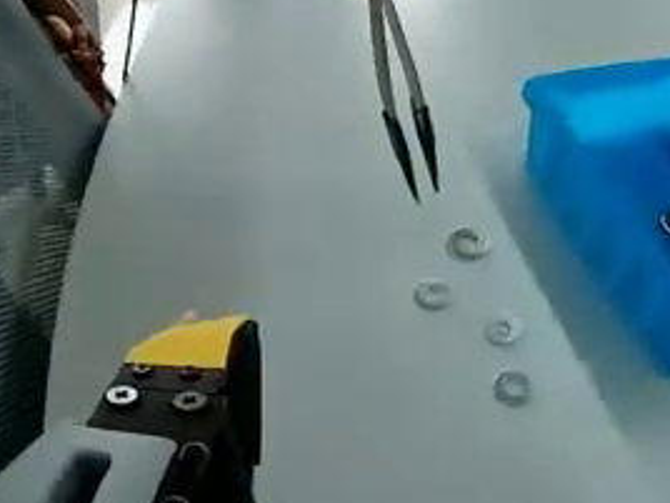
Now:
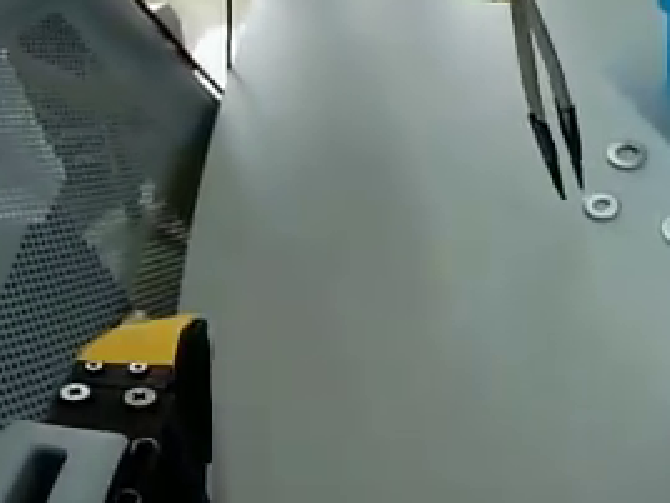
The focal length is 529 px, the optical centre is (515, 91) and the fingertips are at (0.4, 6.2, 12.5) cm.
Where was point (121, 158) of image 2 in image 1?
[15, 173]
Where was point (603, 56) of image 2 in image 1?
[470, 130]
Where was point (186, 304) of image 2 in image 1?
[61, 323]
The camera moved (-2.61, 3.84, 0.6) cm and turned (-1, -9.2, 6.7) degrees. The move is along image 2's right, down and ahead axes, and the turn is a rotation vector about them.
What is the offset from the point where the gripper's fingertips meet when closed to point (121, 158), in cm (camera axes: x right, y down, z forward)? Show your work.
Match in image 1: (15, 173)
Lens distortion: too large to triangulate
Estimated depth ~ 22.6 cm
Right of the camera ~ -21.3 cm
Down from the camera ~ 3.6 cm
Offset = (right, down, depth) - fingertips = (-21.3, 3.6, 22.6) - (0.4, 6.2, 12.5) = (-21.7, -2.6, 10.1) cm
Between the fingers? no
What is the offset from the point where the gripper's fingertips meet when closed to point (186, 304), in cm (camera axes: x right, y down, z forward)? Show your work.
Match in image 1: (61, 323)
Lens distortion: too large to triangulate
Estimated depth ~ 18.4 cm
Right of the camera ~ -14.3 cm
Down from the camera ~ 9.2 cm
Offset = (right, down, depth) - fingertips = (-14.3, 9.2, 18.4) - (0.4, 6.2, 12.5) = (-14.7, 3.0, 5.9) cm
Between the fingers? no
